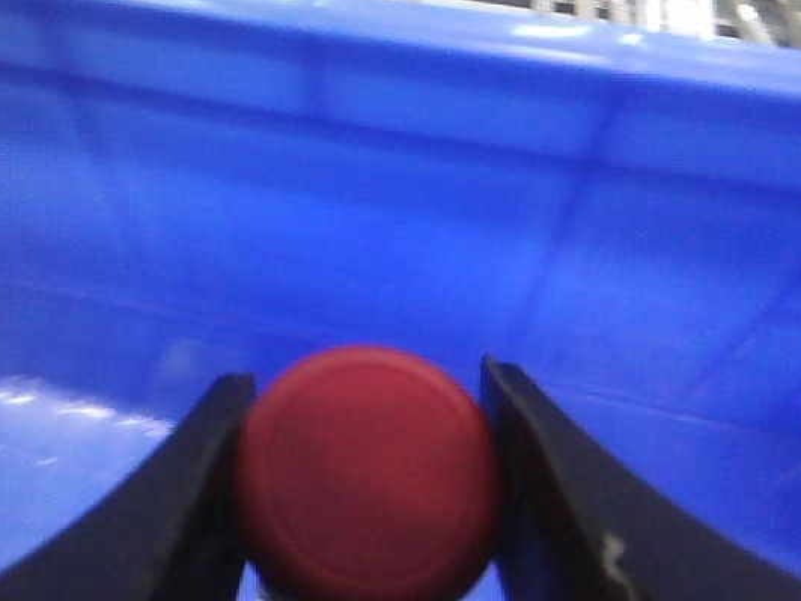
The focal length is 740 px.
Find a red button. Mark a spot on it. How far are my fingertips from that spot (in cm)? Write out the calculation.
Where the fingertips would meet: pixel (372, 426), depth ≈ 11.7 cm
Red button: pixel (369, 472), depth ≈ 9.9 cm
Forward = object depth − fingertip depth = 9.9 − 11.7 = -1.8 cm
Right of the fingertips ≈ -0.1 cm
Down from the fingertips ≈ 0.1 cm
Total distance = √(forward² + right² + down²) = √((-1.8)² + (-0.1)² + 0.1²) = 1.8 cm
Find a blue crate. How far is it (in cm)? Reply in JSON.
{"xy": [158, 179], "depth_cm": 23.4}
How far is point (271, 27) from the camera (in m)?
0.18
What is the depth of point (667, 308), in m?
0.23
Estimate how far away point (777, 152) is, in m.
0.17
